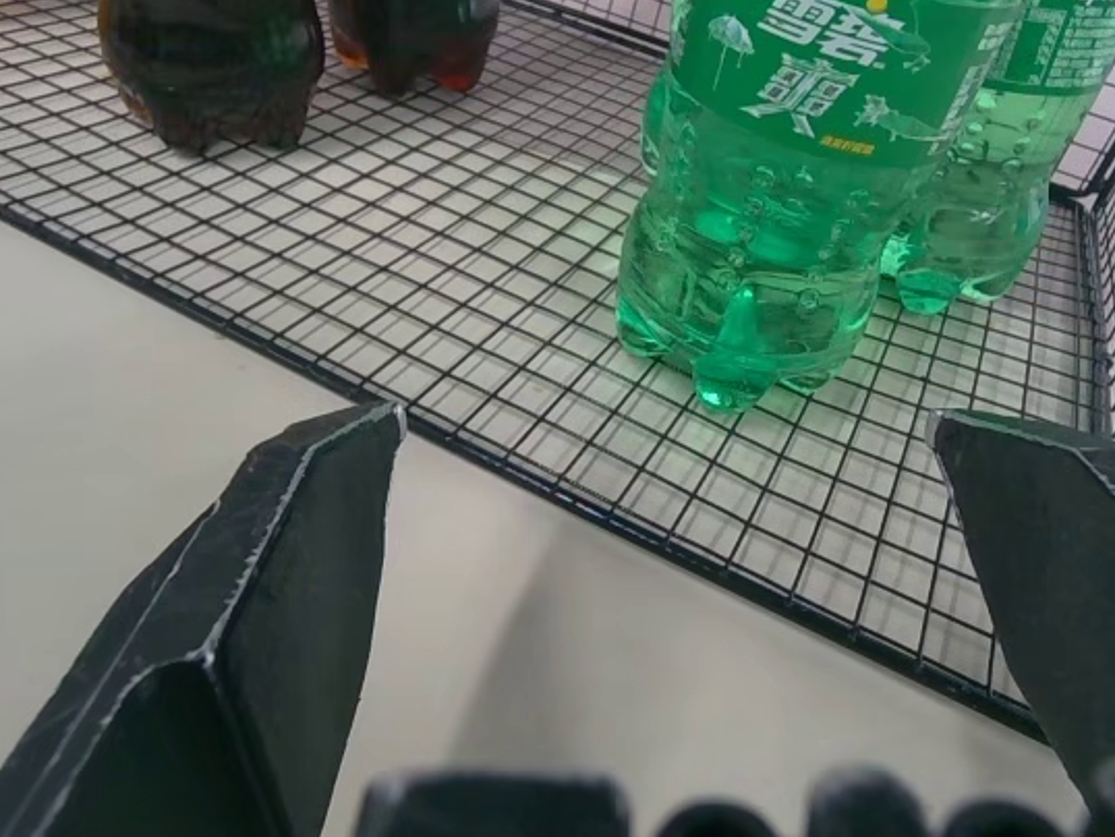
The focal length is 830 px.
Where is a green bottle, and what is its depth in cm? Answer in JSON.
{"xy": [832, 94], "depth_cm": 15.0}
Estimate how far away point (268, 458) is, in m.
0.076
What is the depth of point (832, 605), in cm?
16.2
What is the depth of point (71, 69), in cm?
28.0
